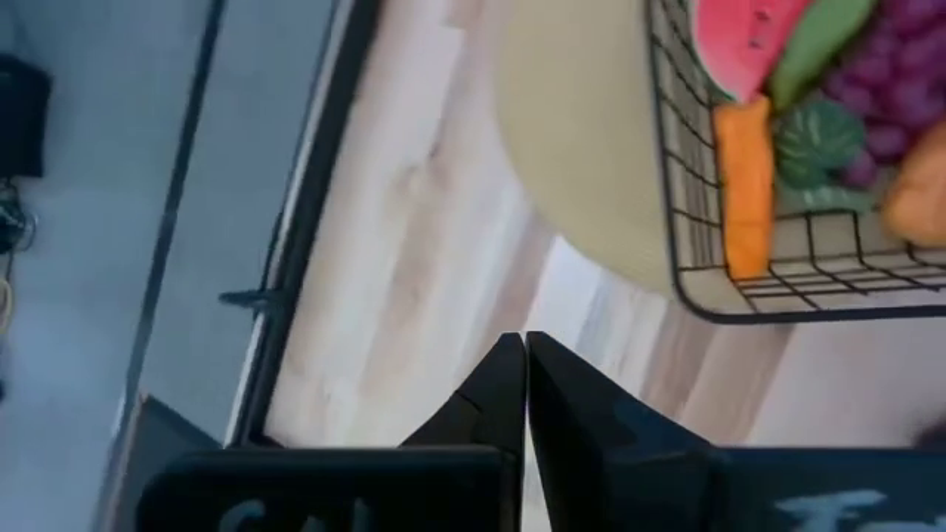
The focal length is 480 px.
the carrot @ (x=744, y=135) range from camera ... 11.7 inches
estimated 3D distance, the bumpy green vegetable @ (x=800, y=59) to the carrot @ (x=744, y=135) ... 2.0 inches
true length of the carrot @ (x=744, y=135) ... 4.3 inches
